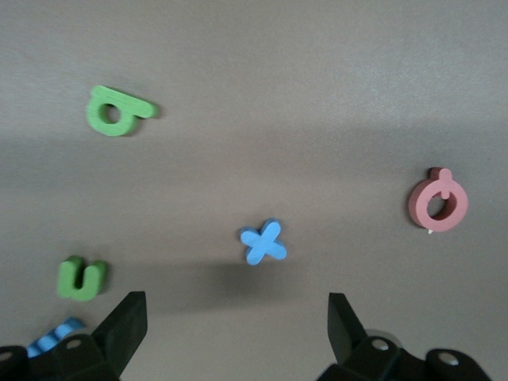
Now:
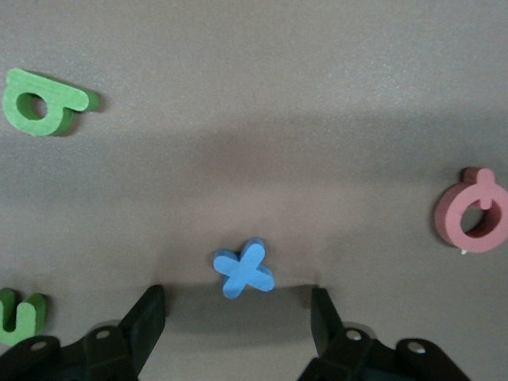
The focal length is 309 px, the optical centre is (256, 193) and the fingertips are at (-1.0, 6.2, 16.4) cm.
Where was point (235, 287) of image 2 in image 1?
[256, 256]
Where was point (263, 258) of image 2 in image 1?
[279, 233]
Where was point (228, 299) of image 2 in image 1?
[250, 265]
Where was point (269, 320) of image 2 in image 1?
[281, 282]
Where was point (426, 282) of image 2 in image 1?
[402, 255]
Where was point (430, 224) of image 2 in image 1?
[405, 210]
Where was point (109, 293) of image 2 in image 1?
[156, 261]
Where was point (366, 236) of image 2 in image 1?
[356, 219]
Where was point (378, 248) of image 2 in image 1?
[365, 228]
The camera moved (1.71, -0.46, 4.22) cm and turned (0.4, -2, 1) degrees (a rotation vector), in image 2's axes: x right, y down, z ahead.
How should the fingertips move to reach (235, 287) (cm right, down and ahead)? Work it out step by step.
Match in image 1: (256, 256)
Lens distortion: small
Corrected for the turn = (256, 256) rotated by (-0.4, 2, -1) degrees = (268, 258)
Parallax in x = 268 − 235 = 33 px
Pixels from centre = 268 − 256 = 12 px
Depth = (focal length × move right − pixels from centre × move ahead) ÷ parallax = (309 × 1.71 − 12 × 4.22) ÷ 33 = (528.39 − 50.64) ÷ 33 = 477.75 ÷ 33 = 14.5 cm
Right of the camera = (x − centre x) × depth ÷ focal length = (235 − 256) × 14.5 ÷ 309 = -1.0 cm
Down from the camera = (y − centre y) × depth ÷ focal length = (287 − 193) × 14.5 ÷ 309 = 4.4 cm
Offset = (right, down, depth) − fingertips = (-1.0, 4.4, 14.5) − (-1.0, 6.2, 16.4) = (0.0, -1.8, -1.9) cm
If I closed now, would that point be between the fingertips? no
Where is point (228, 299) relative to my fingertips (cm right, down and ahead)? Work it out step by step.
Match in image 1: (250, 265)
Lens distortion: small
Corrected for the turn = (250, 265) rotated by (-0.4, 2, -1) degrees = (262, 267)
Parallax in x = 262 − 228 = 34 px
Pixels from centre = 262 − 256 = 6 px
Depth = (focal length × move right − pixels from centre × move ahead) ÷ parallax = (309 × 1.71 − 6 × 4.22) ÷ 34 = (528.39 − 25.32) ÷ 34 = 503.07 ÷ 34 = 14.8 cm
Right of the camera = (x − centre x) × depth ÷ focal length = (228 − 256) × 14.8 ÷ 309 = -1.3 cm
Down from the camera = (y − centre y) × depth ÷ focal length = (299 − 193) × 14.8 ÷ 309 = 5.1 cm
Offset = (right, down, depth) − fingertips = (-1.3, 5.1, 14.8) − (-1.0, 6.2, 16.4) = (-0.3, -1.1, -1.6) cm
If I closed now, would that point be between the fingertips? maybe
